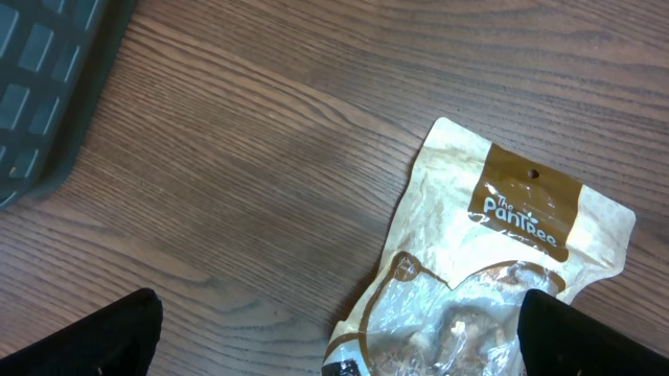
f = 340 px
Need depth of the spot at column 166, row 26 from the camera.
26.3 cm
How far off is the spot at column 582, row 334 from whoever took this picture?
7.0 cm
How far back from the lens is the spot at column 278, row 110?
25.7 cm
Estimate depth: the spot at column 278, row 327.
25.5 cm
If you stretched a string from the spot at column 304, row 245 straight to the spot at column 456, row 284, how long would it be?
11.0 cm
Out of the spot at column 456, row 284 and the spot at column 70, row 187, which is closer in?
the spot at column 456, row 284
